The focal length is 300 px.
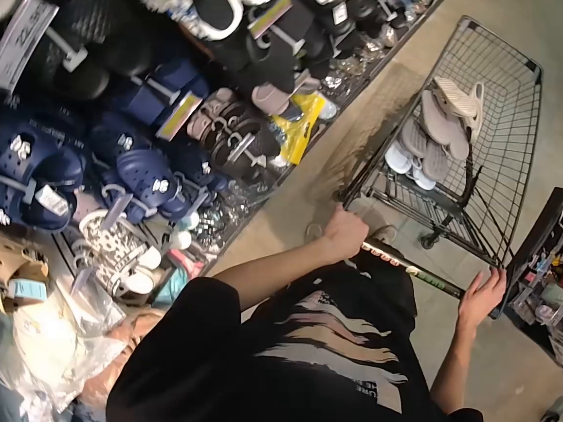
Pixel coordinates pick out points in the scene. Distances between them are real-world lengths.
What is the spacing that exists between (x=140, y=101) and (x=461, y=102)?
0.99 metres

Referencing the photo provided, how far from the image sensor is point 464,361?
459 mm

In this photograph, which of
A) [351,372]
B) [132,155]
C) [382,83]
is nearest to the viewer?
[351,372]

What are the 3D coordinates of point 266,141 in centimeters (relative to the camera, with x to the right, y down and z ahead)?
(-5.6, -24.7, 104.7)

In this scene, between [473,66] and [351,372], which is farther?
[473,66]

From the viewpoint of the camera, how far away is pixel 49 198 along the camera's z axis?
1.450 feet

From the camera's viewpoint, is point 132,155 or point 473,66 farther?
point 473,66

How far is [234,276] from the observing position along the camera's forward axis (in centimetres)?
50.9

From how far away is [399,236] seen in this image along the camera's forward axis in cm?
145.3

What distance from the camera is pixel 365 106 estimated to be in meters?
1.46

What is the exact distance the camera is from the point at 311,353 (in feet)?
0.96

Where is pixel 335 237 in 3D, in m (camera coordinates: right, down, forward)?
(0.105, 0.052, 0.580)

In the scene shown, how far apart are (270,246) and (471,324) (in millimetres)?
1170

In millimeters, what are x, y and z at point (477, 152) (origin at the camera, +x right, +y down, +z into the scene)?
(802, -231, 1019)

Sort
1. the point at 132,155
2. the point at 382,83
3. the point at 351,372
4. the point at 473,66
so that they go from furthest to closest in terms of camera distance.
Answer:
1. the point at 382,83
2. the point at 473,66
3. the point at 132,155
4. the point at 351,372

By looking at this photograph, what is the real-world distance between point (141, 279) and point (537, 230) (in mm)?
1979

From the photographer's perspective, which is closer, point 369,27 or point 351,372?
point 351,372

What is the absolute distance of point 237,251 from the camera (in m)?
1.69

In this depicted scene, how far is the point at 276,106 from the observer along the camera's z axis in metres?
0.98

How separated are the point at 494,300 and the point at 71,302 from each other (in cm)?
100.9

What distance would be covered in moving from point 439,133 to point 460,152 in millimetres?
130

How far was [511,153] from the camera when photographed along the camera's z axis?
2.511 ft

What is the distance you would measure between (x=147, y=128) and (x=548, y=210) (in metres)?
2.16
